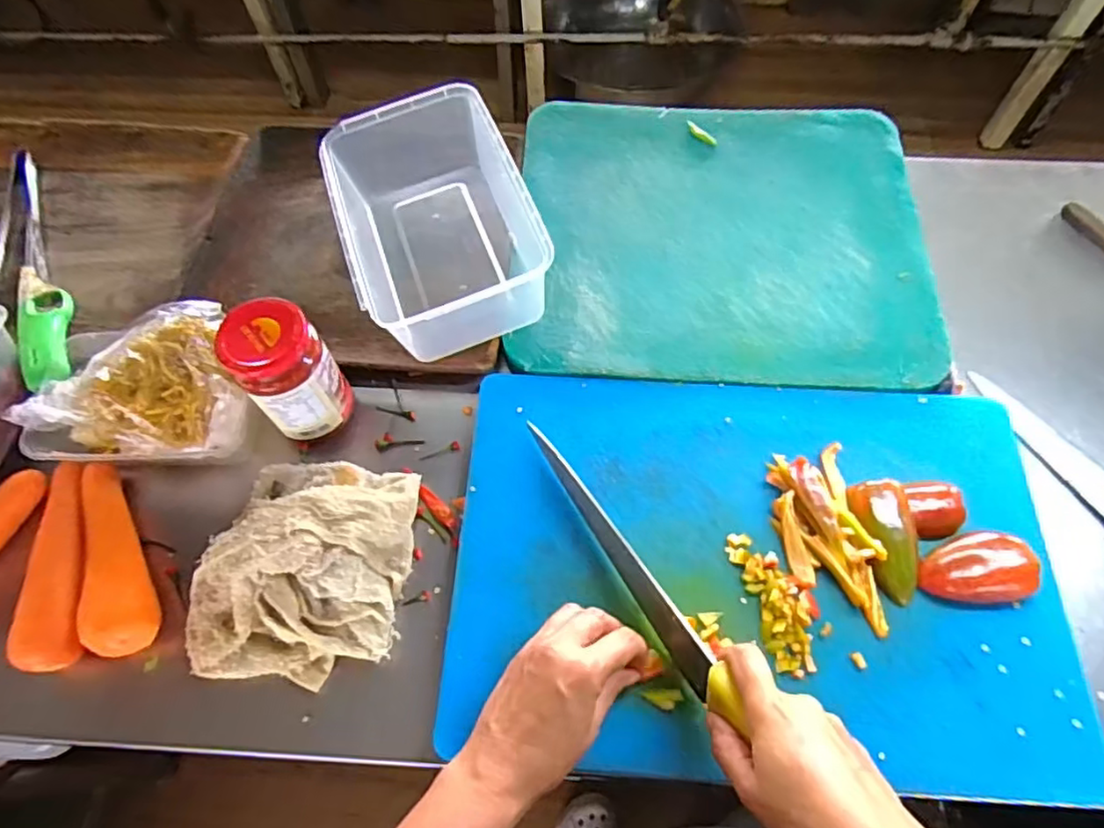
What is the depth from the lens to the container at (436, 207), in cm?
59.6
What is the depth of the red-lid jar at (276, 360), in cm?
51.2
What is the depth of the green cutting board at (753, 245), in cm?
63.2
